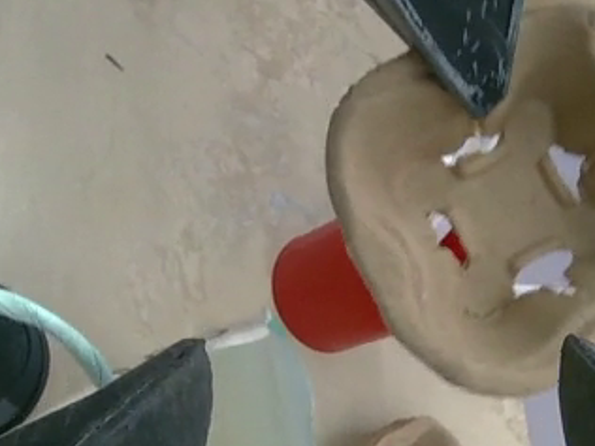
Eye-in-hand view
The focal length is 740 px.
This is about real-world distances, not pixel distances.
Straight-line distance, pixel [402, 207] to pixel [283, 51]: 51.3 cm.
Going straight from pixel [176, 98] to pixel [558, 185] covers 44.0 cm.
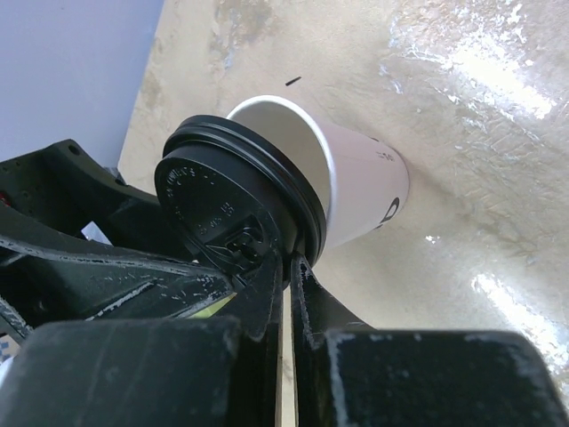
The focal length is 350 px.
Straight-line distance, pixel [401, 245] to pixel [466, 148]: 7.6 cm.
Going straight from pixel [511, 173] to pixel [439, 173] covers 4.0 cm.
